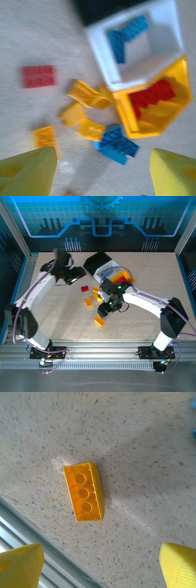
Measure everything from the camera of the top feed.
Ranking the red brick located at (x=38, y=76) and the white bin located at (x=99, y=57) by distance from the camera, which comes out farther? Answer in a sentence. Of the red brick located at (x=38, y=76) and the white bin located at (x=99, y=57), the one with the larger depth is the white bin.
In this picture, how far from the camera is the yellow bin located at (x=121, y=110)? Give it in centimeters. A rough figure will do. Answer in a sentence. Relative to the camera, the yellow bin located at (x=121, y=110) sits at a depth of 32cm.
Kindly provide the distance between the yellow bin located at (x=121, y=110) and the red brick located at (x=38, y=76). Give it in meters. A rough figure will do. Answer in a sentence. The red brick located at (x=38, y=76) lies at a distance from the yellow bin located at (x=121, y=110) of about 0.17m.
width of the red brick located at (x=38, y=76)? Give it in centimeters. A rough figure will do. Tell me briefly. The red brick located at (x=38, y=76) is approximately 3cm in width.
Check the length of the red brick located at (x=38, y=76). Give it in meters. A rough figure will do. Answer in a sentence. At full length, the red brick located at (x=38, y=76) measures close to 0.05m.
